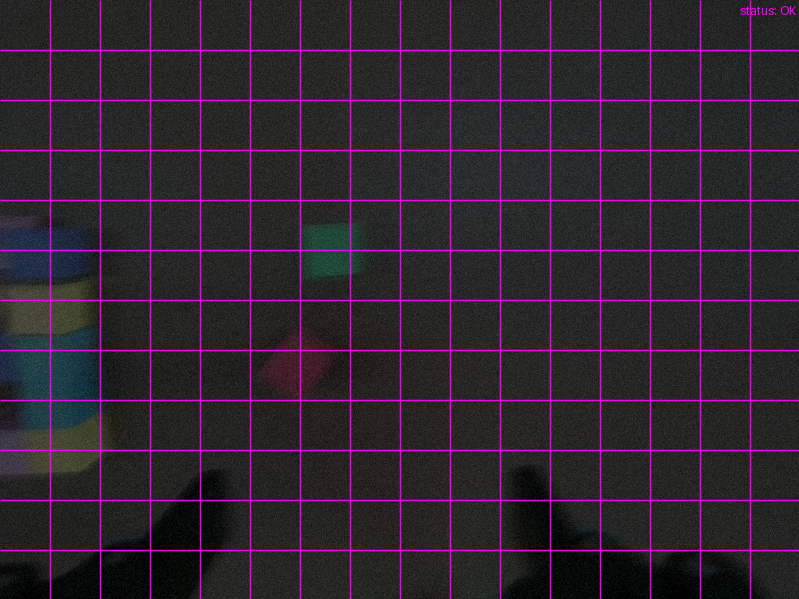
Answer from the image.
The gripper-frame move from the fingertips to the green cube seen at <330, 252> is 0.070m to the left, 0.070m up and 0.413m forward.
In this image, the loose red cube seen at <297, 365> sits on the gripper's left.
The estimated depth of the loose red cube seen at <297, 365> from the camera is 0.585m.
